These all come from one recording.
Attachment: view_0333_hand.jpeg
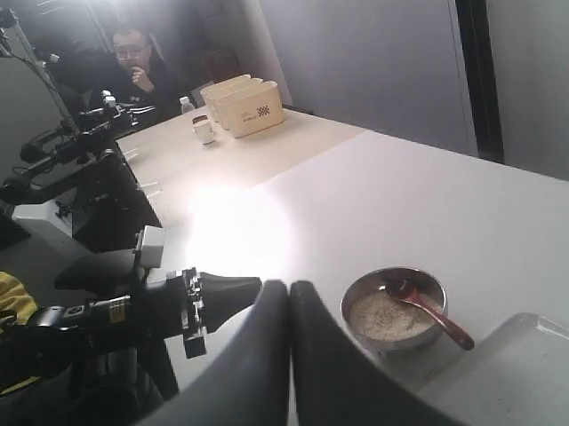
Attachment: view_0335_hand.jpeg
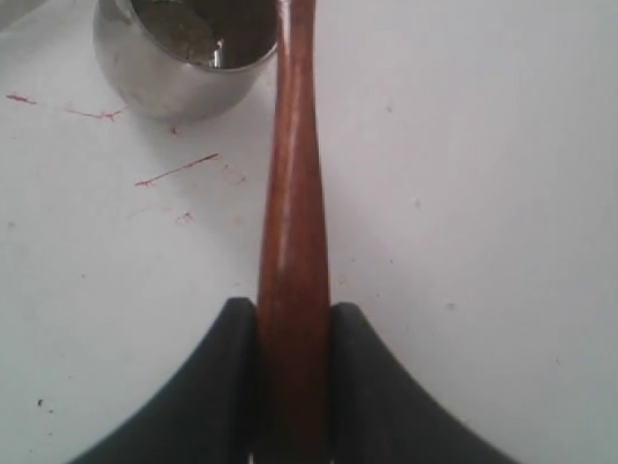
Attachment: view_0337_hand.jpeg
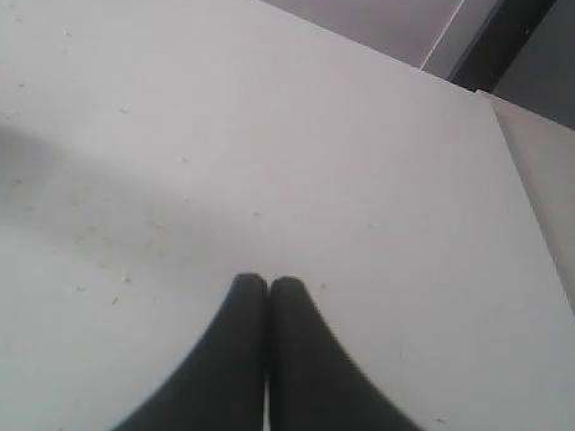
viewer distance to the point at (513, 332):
16.9 inches
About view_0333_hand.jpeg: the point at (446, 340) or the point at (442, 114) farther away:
the point at (442, 114)
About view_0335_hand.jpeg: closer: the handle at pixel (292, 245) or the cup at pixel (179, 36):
the handle
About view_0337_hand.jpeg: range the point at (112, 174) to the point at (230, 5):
14.2 inches
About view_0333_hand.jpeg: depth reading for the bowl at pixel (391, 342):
21.4 inches
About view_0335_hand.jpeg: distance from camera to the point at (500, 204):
15.3 inches
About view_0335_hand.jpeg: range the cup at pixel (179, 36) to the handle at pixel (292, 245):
7.9 inches
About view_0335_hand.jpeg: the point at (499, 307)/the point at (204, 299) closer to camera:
the point at (204, 299)
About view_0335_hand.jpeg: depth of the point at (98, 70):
11.3 inches
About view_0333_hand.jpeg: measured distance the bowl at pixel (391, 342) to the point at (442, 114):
40.3 inches
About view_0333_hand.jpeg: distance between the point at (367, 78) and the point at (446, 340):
49.6 inches
